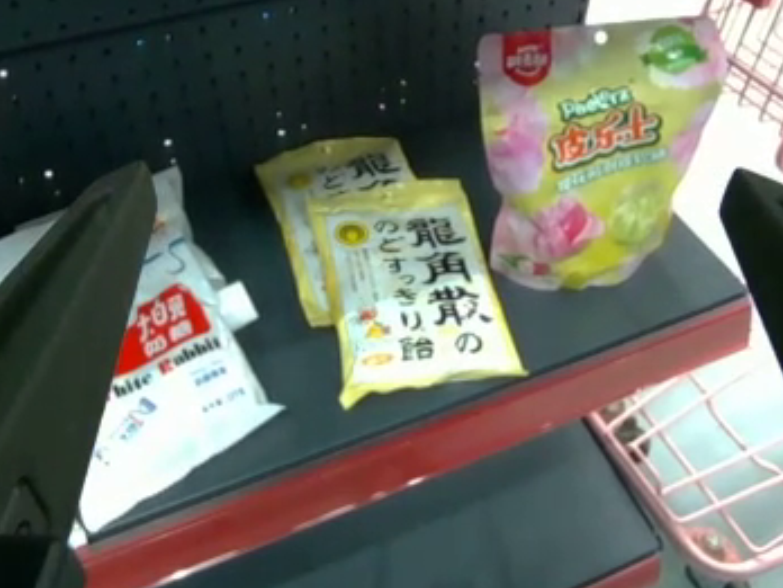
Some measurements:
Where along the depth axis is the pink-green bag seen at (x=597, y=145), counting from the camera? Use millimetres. Approx. 518 millimetres.
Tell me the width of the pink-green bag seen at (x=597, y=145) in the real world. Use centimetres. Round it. Approx. 16 centimetres.
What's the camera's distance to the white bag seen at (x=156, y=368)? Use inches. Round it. Approx. 20 inches.
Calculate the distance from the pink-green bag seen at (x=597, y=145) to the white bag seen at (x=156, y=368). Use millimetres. Approx. 339 millimetres.
